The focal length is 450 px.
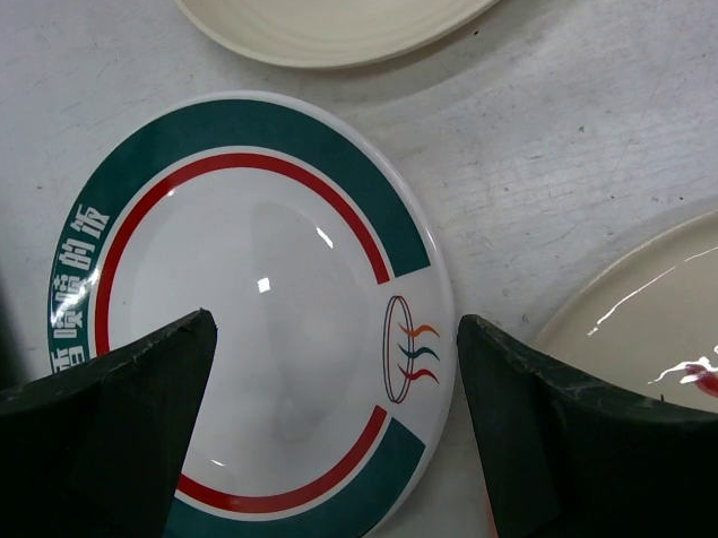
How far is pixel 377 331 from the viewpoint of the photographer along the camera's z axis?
0.605 ft

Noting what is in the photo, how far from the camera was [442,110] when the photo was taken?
0.587 ft

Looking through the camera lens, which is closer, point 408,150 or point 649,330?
point 649,330

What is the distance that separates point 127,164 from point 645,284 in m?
0.22

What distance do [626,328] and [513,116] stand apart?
86mm

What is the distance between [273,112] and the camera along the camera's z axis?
0.18 meters

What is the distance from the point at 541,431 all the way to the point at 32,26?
13.29 inches

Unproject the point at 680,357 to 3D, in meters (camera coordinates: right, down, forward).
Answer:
(0.106, 0.029, 0.147)

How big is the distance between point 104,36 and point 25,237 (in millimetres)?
127

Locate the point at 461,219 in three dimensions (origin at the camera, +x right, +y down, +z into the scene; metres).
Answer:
(0.041, -0.019, 0.176)

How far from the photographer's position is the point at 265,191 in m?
0.20

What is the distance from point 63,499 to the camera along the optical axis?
73 millimetres

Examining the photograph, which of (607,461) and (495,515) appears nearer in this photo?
(607,461)

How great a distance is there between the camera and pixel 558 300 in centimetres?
16.5

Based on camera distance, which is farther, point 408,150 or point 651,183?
point 408,150

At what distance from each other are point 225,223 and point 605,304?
0.16m

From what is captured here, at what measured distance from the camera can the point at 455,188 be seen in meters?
0.18

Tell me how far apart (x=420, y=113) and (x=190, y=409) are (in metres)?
0.14

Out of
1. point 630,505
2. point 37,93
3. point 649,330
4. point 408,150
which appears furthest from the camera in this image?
point 37,93

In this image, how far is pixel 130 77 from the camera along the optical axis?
0.23 m

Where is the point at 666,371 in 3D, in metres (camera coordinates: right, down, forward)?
(0.103, 0.034, 0.148)

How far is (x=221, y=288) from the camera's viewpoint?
214 mm

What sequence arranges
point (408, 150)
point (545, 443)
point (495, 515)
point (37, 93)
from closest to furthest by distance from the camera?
point (545, 443) < point (495, 515) < point (408, 150) < point (37, 93)
